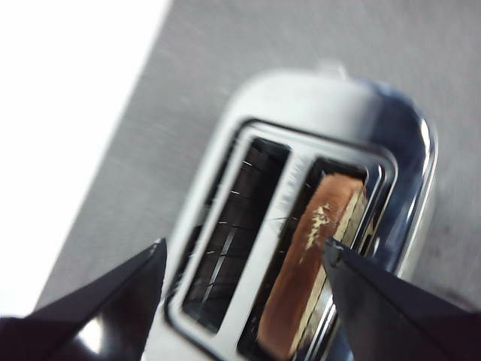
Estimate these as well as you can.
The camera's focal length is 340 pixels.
Question: To get to the toaster @ column 316, row 98, does the bread @ column 312, row 256 need to travel up or down in the frame?
Answer: Up

Question: In the frame, is the toaster @ column 316, row 98 right or left of the jaws?
Answer: Right

Question: Should the gripper move to the right or to the left in order to pull away from the bread @ column 312, row 256?
Answer: Left

